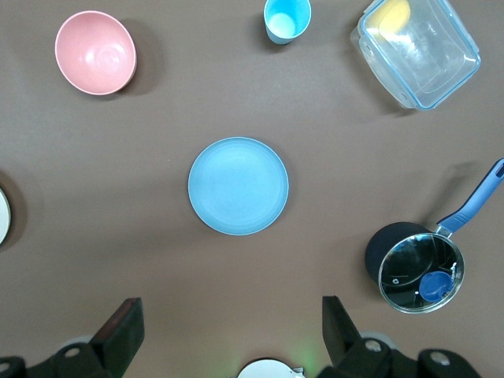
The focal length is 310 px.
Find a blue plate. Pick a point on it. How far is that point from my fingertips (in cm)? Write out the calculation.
Where the fingertips would meet: pixel (233, 301), depth ~ 16.4 cm
Blue plate: pixel (239, 181), depth ~ 62.2 cm
Ahead = object depth - fingertip depth = 62.2 - 16.4 = 45.8 cm
Right of the fingertips ~ -2.0 cm
Down from the fingertips ~ -7.7 cm
Straight-line distance = sqrt(ahead**2 + right**2 + down**2) = sqrt(45.8**2 + (-2.0)**2 + (-7.7)**2) = 46.5 cm
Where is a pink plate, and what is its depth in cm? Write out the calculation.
Location: (95, 51)
Opposite edges: (68, 80), (122, 26)
Size in pixels = sqrt((122 - 68)**2 + (80 - 26)**2) = 76 px
Physical size ~ 13.8 cm
Depth = focal length * physical size / size in pixels = 310 * 13.8 / 76 = 56.3 cm
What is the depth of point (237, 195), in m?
0.626
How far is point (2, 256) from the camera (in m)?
0.645
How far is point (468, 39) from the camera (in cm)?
52.9
